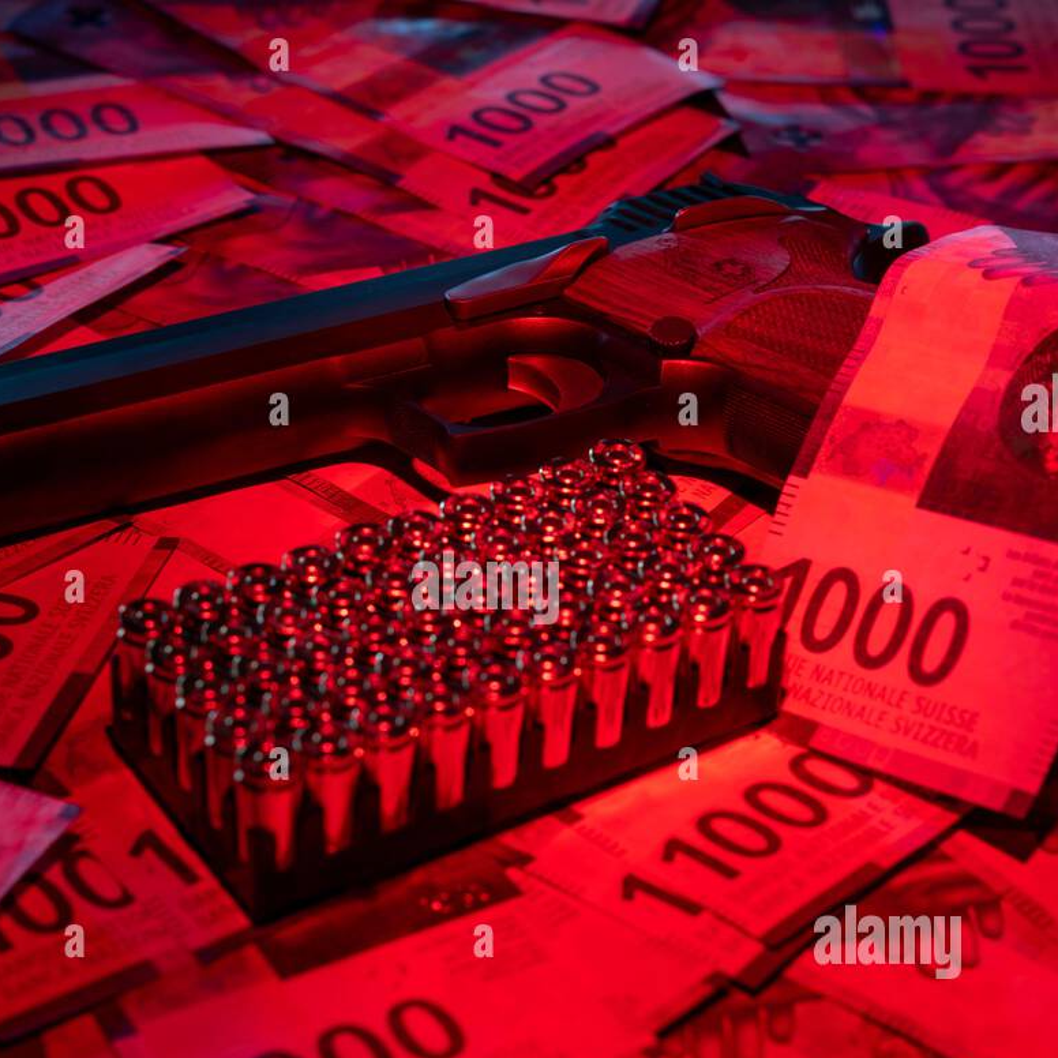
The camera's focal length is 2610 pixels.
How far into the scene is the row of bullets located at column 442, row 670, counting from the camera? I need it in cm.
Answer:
39.9 centimetres
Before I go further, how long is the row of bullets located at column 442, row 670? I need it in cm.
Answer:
10.4 centimetres
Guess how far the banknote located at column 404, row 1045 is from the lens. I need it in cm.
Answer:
36.8 centimetres
